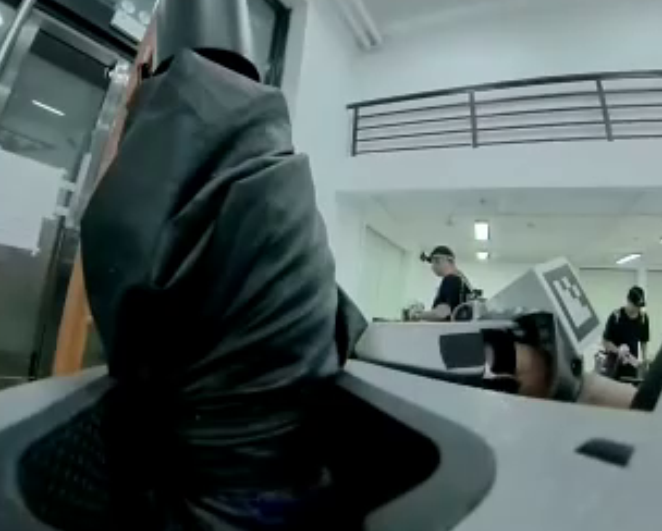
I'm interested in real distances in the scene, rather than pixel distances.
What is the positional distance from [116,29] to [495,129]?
12.638ft

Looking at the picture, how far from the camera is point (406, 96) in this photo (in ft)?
12.967

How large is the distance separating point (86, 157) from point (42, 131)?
1.032ft

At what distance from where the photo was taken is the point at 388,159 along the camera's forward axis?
401.1 cm

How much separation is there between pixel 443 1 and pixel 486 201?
270.7cm

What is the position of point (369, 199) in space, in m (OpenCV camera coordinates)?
(0.527, -0.874, 4.492)

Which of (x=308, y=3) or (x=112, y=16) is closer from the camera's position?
(x=112, y=16)

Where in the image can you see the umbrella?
(216, 242)

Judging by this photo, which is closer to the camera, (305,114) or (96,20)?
(96,20)

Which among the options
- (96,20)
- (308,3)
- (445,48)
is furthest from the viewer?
(445,48)

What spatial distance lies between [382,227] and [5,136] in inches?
221.10

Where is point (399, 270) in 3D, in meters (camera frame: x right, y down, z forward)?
(1.566, 0.135, 7.897)

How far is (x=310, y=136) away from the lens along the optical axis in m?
3.431

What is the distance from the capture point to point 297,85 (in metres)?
3.162

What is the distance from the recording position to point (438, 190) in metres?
3.784

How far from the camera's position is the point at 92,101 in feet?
4.886

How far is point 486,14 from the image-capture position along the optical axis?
3658 millimetres

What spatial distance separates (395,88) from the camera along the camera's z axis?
4063 mm
